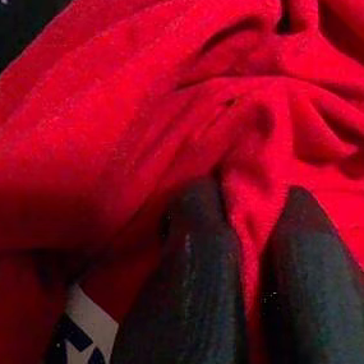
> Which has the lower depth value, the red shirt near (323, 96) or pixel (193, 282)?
pixel (193, 282)
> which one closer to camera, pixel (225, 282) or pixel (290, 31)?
pixel (225, 282)
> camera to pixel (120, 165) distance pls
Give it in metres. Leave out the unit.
0.093
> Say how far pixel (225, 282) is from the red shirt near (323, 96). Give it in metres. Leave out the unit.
0.049
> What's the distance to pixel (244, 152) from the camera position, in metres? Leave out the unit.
0.092
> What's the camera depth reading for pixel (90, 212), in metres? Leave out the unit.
0.094
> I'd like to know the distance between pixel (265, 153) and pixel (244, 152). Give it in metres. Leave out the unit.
0.004
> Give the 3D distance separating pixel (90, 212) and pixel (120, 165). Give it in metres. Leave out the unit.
0.010
